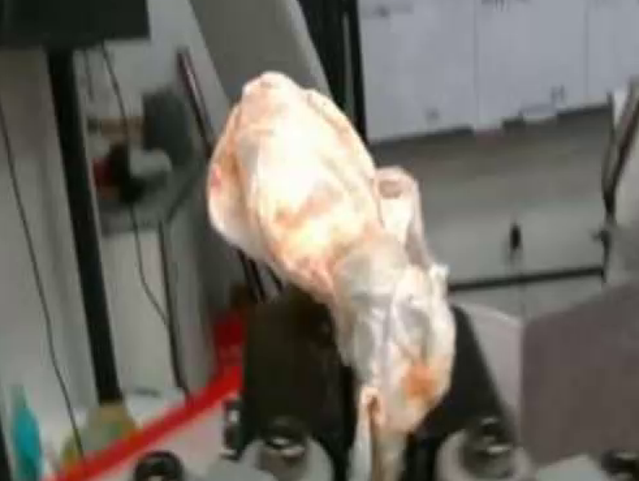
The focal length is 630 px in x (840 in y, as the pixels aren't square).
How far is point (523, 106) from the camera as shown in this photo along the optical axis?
2.71 metres

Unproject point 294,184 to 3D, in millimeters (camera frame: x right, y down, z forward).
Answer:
(-5, -8, 118)

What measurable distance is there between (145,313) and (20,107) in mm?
730

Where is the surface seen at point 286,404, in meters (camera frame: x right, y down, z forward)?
(-0.006, 0.021, 0.104)

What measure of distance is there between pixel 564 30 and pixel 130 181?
6.013 feet

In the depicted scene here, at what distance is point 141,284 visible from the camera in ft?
5.87

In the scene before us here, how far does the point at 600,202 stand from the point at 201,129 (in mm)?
1846

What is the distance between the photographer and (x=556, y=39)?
269.1cm

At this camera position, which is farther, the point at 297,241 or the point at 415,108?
the point at 415,108

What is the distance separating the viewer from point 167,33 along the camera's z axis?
8.478 feet

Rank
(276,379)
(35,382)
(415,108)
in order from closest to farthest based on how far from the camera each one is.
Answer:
1. (276,379)
2. (35,382)
3. (415,108)

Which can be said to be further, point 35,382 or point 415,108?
point 415,108

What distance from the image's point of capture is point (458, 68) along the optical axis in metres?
2.66

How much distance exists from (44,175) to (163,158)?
3.293 ft

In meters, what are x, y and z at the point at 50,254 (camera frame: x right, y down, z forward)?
(-0.547, 0.023, 1.259)

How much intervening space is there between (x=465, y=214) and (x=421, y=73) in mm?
593

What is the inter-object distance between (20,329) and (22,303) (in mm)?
38

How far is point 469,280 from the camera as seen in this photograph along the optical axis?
9.907 ft

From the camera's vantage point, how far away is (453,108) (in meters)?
2.67

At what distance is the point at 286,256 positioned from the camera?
11.6cm

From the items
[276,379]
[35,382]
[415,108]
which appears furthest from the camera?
[415,108]

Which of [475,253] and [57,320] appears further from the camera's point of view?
[475,253]

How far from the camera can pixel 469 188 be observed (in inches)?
116.00
